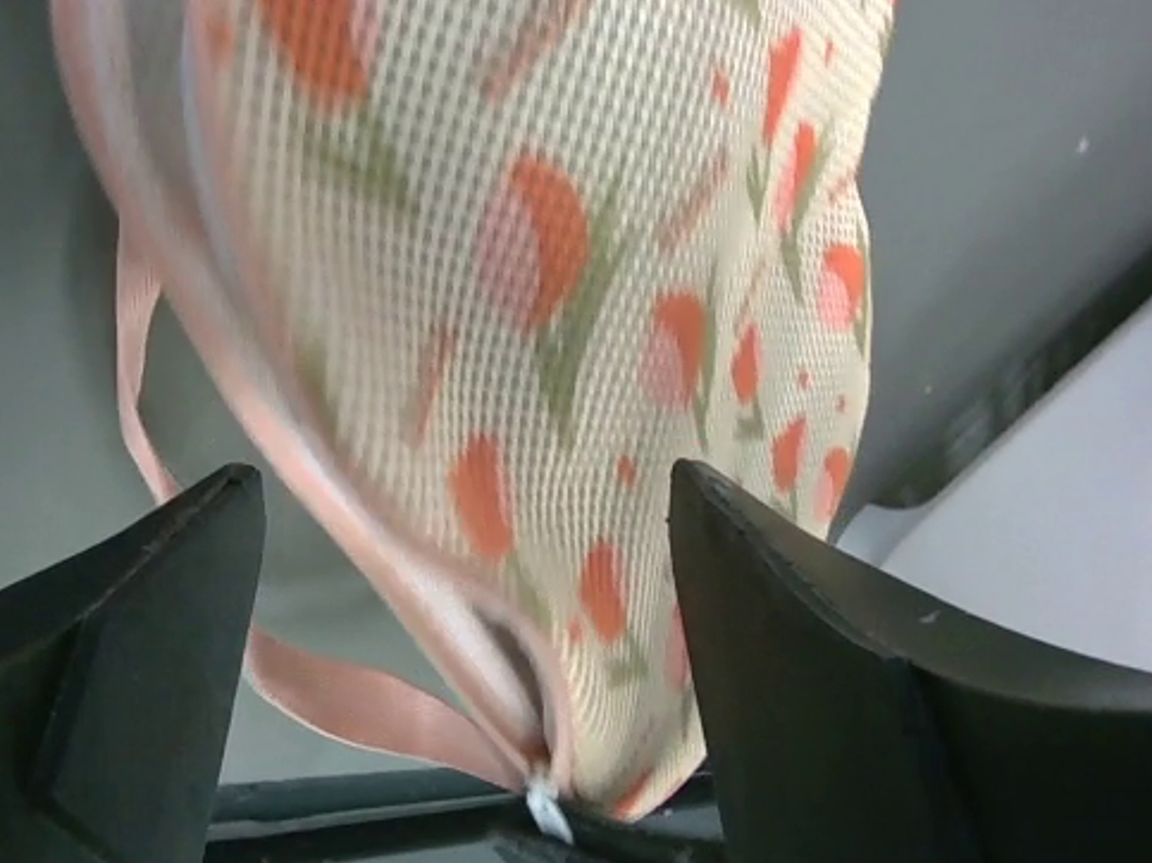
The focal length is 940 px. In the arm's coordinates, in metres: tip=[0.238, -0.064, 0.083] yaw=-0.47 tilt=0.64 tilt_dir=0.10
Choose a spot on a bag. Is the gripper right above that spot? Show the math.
Bag: pixel (473, 89)
Spot straight below the gripper: (438, 459)
Offset right in the image ≈ 0.012 m
Offset up in the image ≈ 0.058 m
Image right, in the arm's axes = (cos(yaw), sin(yaw)) = (cos(-0.47), sin(-0.47)) = (0.892, -0.453)
Image up, in the arm's axes = (-sin(yaw), cos(yaw)) = (0.453, 0.892)
Move = offset right × image right + offset up × image up = 0.012 × (0.892, -0.453) + 0.058 × (0.453, 0.892) = (0.037, 0.046) m
Goal = tip + move = (0.238, -0.064) + (0.037, 0.046) = (0.275, -0.018) m
Distance to move = √(0.037² + 0.046²) = 0.059 m
Lined up (within 0.02 m)? 0.059 ≥ 0.02, so no
